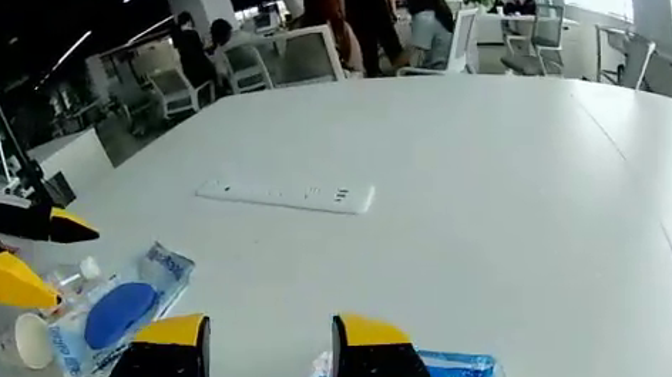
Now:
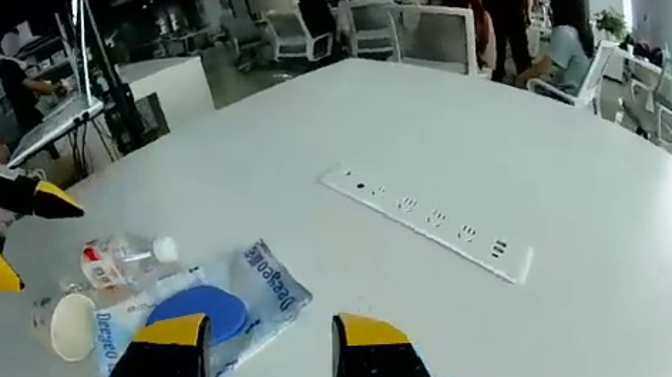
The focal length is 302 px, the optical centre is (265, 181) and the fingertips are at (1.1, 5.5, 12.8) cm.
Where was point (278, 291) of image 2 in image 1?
[172, 269]
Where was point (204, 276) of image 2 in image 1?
[121, 279]
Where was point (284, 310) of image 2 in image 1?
[178, 279]
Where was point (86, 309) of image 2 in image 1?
[39, 326]
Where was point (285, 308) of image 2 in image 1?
[179, 277]
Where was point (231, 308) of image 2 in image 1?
[143, 292]
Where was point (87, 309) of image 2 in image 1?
[41, 325]
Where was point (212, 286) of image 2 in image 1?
[128, 283]
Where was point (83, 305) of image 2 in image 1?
[37, 323]
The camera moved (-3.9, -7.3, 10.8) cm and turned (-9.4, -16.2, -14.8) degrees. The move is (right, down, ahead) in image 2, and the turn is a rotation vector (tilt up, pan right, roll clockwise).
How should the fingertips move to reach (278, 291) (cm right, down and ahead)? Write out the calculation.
In image 1: (172, 269)
Lens distortion: small
Without the rotation = (172, 269) rotated by (9.4, 16.2, 14.8) degrees = (249, 201)
Shift in y = 201 - 291 = -90 px
Pixels from centre = 201 - 181 = 20 px
Depth = (focal length · move down - pixels from centre · move ahead) / shift = (302 · (-7.3) - 20 · 10.8) / (-90) = (-2204.6 - 216) / (-90) = -2420.6 / (-90) = 26.9 cm
Right of the camera ≈ 1.3 cm
Down from the camera ≈ 10.3 cm
Offset = (right, down, depth) - fingertips = (1.3, 10.3, 26.9) - (1.1, 5.5, 12.8) = (0.2, 4.8, 14.1) cm
Would closing now pinch that exact spot? no
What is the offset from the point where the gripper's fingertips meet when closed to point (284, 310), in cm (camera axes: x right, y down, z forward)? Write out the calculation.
In image 1: (178, 279)
Lens distortion: small
Without the rotation = (178, 279) rotated by (9.4, 16.2, 14.8) degrees = (252, 211)
Shift in y = 211 - 310 = -99 px
Pixels from centre = 211 - 181 = 30 px
Depth = (focal length · move down - pixels from centre · move ahead) / shift = (302 · (-7.3) - 30 · 10.8) / (-99) = (-2204.6 - 324) / (-99) = -2528.6 / (-99) = 25.5 cm
Right of the camera ≈ 1.7 cm
Down from the camera ≈ 11.7 cm
Offset = (right, down, depth) - fingertips = (1.7, 11.7, 25.5) - (1.1, 5.5, 12.8) = (0.6, 6.2, 12.7) cm
Would closing now pinch that exact spot? no
